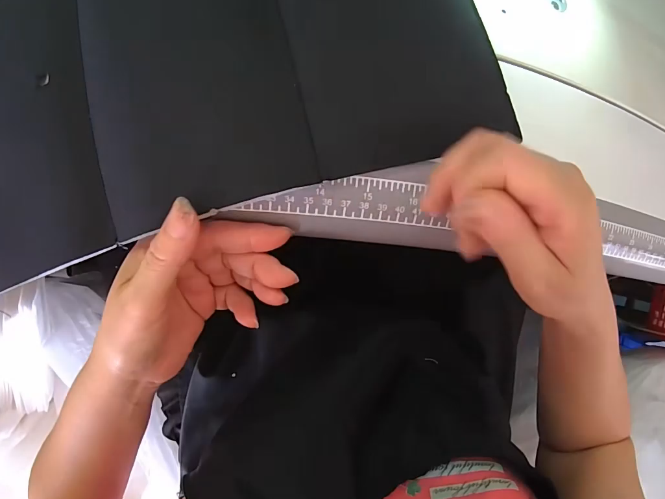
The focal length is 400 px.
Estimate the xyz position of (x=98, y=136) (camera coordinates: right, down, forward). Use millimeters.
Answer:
(-127, -67, 187)

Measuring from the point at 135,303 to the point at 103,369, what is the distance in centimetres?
5.1

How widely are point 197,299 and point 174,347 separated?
0.111 ft

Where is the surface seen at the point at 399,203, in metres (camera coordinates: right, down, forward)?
(0.037, -0.025, 0.217)

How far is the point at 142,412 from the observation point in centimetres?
23.3

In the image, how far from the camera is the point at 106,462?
215 millimetres

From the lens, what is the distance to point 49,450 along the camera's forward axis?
0.215 metres

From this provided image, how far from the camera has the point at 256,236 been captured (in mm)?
215

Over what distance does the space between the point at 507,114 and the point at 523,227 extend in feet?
0.308

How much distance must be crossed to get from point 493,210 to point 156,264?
152mm

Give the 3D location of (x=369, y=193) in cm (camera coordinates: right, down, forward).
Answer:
(2.0, -3.0, 21.3)

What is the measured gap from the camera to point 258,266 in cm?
22.1

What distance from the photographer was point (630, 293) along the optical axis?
0.905 meters

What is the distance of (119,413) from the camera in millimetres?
207

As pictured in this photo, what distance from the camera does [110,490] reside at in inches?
9.12

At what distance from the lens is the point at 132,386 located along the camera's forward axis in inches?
8.10
